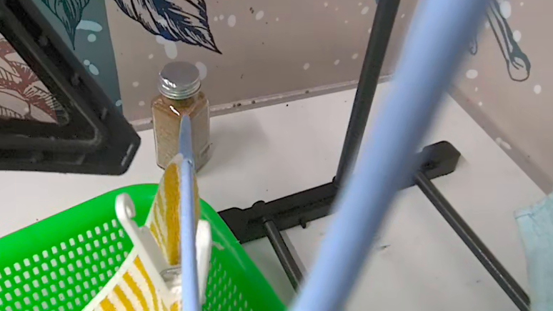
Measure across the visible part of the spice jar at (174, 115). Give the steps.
True size ≈ 5.8 cm
Edges: (152, 117), (208, 113)
Apparent size = √((208 − 152)² + (117 − 113)²) = 56 px
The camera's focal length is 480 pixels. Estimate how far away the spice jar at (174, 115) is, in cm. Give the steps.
Depth = focal length × true size / apparent size = 480 × 5.8 / 56 = 49.7 cm
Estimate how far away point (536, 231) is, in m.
0.382
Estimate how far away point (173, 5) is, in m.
0.588
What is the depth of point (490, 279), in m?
0.471
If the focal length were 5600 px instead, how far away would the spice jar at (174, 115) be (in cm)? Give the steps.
Depth = focal length × true size / apparent size = 5600 × 5.8 / 56 = 580.0 cm
